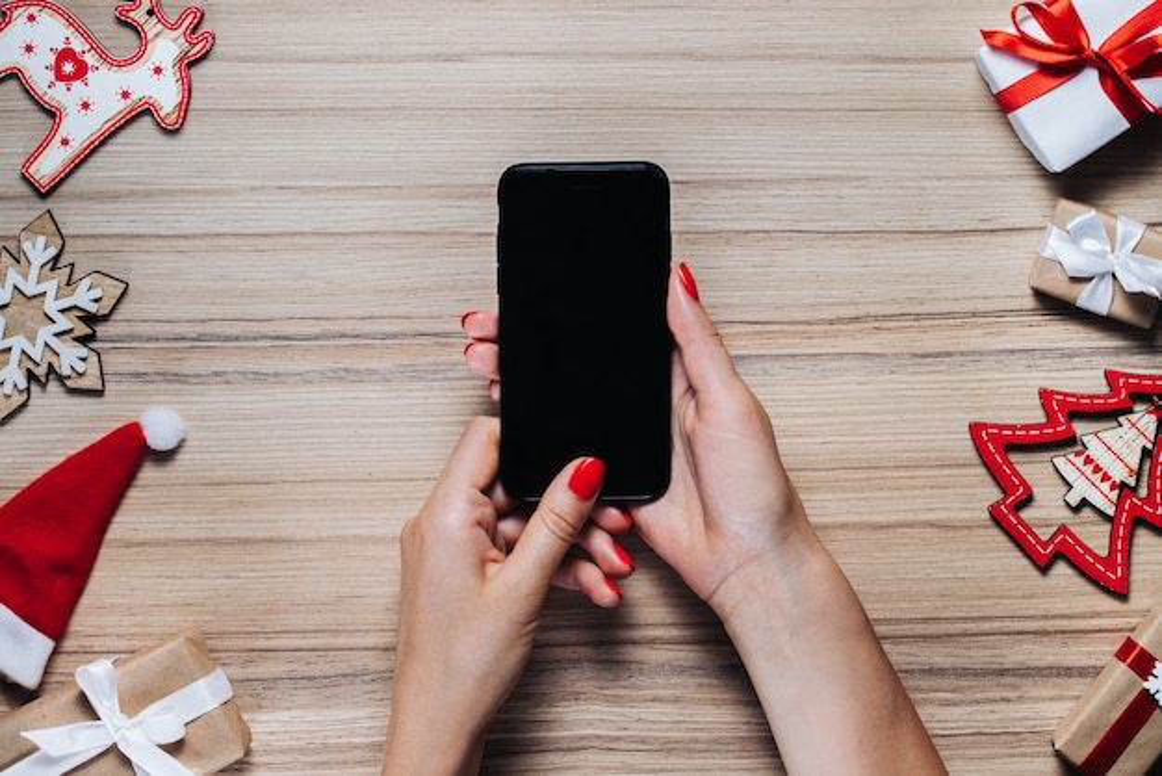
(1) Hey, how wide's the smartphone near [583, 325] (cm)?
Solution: ~6.7 cm
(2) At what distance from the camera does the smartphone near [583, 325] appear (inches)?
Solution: ~24.8 in
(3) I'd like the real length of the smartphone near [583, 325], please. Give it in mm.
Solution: ~138 mm
